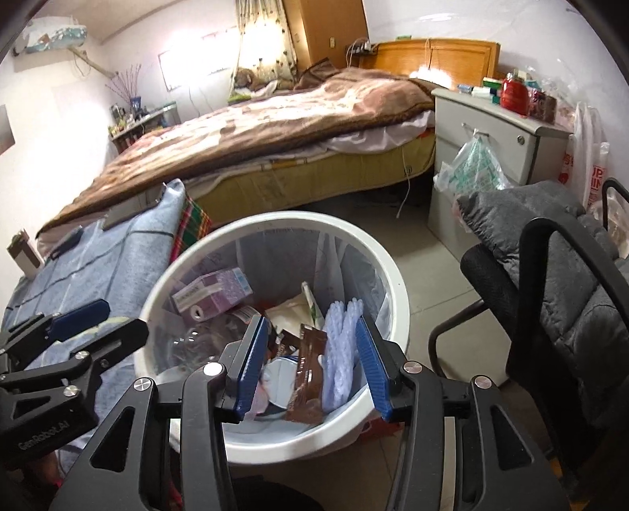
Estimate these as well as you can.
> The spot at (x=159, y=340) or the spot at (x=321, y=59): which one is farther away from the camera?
the spot at (x=321, y=59)
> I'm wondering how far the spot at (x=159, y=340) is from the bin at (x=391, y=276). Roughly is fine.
22 centimeters
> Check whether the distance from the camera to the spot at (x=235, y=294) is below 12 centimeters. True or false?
false
